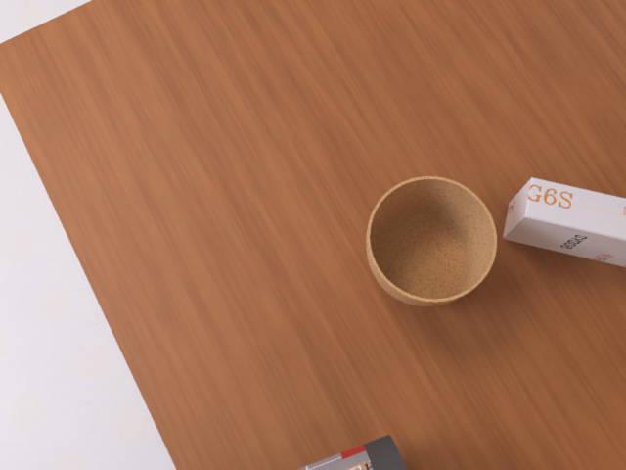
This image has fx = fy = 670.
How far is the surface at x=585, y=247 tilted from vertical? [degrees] 0
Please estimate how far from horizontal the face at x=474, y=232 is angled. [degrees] 82
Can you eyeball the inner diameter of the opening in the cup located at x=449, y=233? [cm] 6.6
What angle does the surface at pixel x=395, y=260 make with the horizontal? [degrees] 0
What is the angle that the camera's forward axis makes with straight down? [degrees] 15
